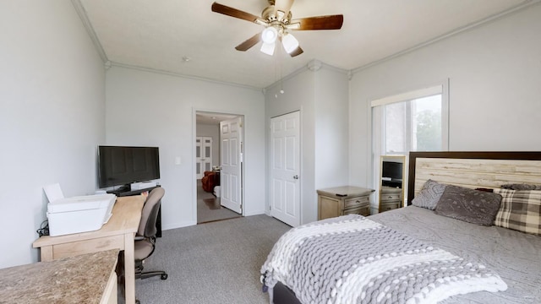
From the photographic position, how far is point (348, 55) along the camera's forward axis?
2920 mm

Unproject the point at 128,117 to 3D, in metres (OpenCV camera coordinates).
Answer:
(-2.22, -0.54, 3.26)

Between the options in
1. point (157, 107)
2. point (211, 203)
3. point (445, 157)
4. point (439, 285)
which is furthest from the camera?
point (211, 203)

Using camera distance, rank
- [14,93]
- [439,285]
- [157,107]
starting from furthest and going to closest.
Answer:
[157,107], [14,93], [439,285]

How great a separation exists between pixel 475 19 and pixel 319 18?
5.66ft

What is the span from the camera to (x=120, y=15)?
2.07 meters

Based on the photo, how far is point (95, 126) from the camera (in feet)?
8.33

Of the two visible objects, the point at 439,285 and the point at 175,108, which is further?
the point at 175,108

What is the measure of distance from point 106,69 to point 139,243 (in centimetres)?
270

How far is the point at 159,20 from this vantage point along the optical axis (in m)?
2.14

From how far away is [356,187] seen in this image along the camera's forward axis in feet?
10.9

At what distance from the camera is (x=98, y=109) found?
8.88 ft

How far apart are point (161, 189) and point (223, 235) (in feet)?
5.10

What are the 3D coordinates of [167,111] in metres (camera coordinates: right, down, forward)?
(-1.75, -0.68, 3.52)

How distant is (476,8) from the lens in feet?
6.40

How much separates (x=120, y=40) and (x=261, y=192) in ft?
10.9

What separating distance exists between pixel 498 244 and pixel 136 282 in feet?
10.0

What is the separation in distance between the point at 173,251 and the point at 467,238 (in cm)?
306

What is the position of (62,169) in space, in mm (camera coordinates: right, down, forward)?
(-1633, 136, 1632)

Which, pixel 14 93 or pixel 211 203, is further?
pixel 211 203

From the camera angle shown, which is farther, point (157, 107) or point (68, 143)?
point (157, 107)

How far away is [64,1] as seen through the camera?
166 cm

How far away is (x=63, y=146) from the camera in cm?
164
